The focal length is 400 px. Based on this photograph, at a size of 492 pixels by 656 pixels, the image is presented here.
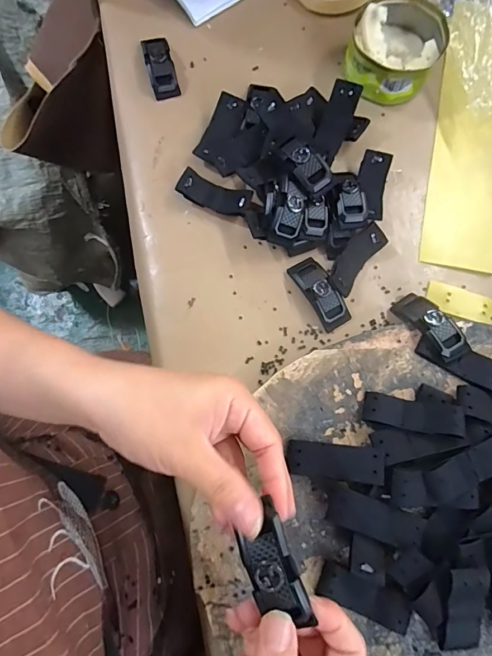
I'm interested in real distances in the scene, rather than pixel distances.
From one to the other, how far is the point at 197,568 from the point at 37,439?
17.9 centimetres

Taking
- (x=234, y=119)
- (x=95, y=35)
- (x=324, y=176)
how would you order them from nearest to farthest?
(x=324, y=176) → (x=234, y=119) → (x=95, y=35)

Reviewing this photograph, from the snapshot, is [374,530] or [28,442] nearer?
[374,530]

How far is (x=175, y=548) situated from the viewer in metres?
0.369

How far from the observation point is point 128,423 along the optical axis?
0.207 metres

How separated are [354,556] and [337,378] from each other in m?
0.124

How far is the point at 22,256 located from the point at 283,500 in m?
0.786

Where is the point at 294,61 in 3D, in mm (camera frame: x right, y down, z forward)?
(49, -274, 415)

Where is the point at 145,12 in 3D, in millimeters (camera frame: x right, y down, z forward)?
(-105, -328, 414)

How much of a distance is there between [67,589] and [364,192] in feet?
1.178

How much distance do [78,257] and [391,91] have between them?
2.230 feet

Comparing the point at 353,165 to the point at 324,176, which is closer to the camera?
the point at 324,176

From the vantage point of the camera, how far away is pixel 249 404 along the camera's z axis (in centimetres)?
23.2

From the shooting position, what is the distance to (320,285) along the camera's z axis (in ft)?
1.105

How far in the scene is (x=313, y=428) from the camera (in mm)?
314

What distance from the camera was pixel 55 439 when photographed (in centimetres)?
35.4

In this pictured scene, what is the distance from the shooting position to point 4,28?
0.728m

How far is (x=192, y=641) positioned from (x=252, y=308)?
0.989ft

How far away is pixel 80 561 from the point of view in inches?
10.08

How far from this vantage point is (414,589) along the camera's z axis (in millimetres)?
278

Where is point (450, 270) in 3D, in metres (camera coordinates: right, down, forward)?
(0.182, -0.051, 0.365)

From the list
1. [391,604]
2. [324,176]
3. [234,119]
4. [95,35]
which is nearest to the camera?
[391,604]

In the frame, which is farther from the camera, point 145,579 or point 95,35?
point 95,35
